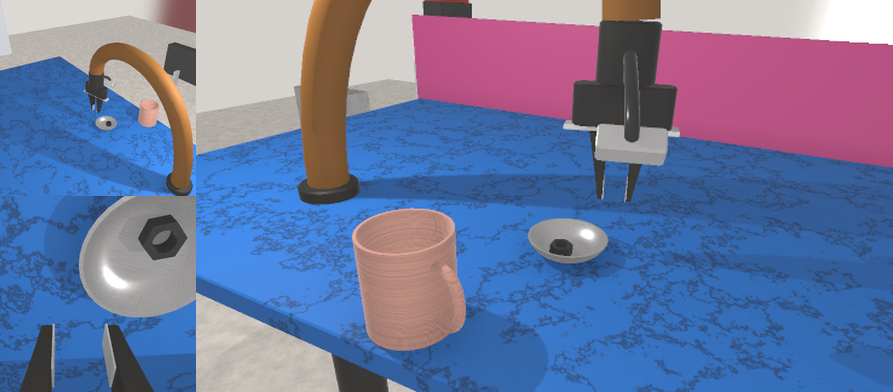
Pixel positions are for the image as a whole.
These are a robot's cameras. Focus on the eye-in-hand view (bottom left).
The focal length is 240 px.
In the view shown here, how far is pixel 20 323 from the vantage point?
0.23m

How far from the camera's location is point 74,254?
188 mm

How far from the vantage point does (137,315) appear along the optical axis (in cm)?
20.2

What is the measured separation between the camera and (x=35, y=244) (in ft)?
0.58

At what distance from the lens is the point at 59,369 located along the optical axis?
0.28m

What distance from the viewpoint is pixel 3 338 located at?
23.7 centimetres
